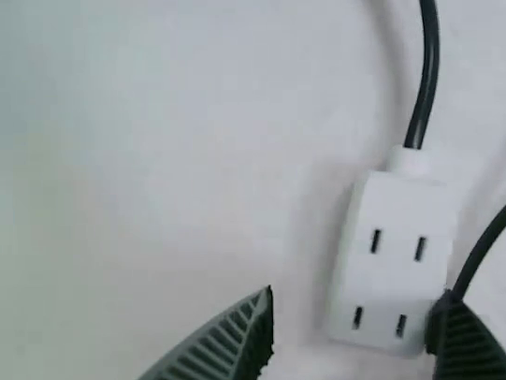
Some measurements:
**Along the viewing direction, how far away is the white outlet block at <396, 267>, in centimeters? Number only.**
12.8

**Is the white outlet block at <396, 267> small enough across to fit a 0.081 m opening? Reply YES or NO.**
YES.

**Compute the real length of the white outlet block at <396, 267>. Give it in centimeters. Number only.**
5.3

